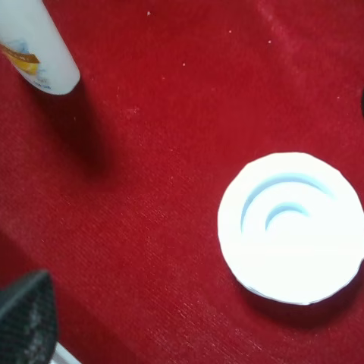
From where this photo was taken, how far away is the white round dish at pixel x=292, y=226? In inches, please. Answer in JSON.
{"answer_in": 13.1}

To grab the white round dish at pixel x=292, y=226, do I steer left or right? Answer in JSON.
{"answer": "right"}

